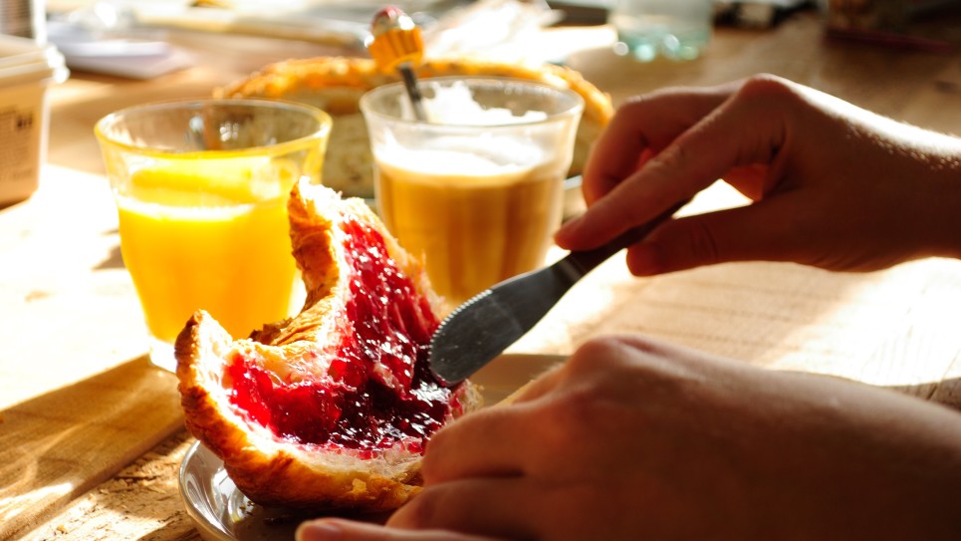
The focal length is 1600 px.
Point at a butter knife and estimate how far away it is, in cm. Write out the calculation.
Pixel: (516, 308)
Edge pixels: (430, 366), (685, 200)
Size in the image = √((685 - 430)² + (366 - 200)²) = 304 px
Real size ≈ 10.1 cm
Depth = focal length · real size / size in the image = 1600 · 10.1 / 304 = 53.2 cm
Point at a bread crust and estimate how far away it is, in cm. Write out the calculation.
Pixel: (366, 75)
Edge pixels: (217, 96), (611, 105)
Size in the image = √((611 - 217)² + (105 - 96)²) = 394 px
Real size ≈ 18.8 cm
Depth = focal length · real size / size in the image = 1600 · 18.8 / 394 = 76.3 cm
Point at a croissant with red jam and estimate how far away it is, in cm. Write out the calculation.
Pixel: (325, 373)
Edge pixels: (286, 504), (372, 214)
Size in the image = √((372 - 286)² + (504 - 214)²) = 302 px
Real size ≈ 9.5 cm
Depth = focal length · real size / size in the image = 1600 · 9.5 / 302 = 50.3 cm
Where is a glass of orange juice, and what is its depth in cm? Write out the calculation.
Pixel: (210, 207)
Edge pixels: (174, 367), (222, 100)
Size in the image = √((222 - 174)² + (367 - 100)²) = 271 px
Real size ≈ 9.8 cm
Depth = focal length · real size / size in the image = 1600 · 9.8 / 271 = 57.9 cm
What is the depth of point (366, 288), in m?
0.538
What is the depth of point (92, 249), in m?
0.711
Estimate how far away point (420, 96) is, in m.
0.667
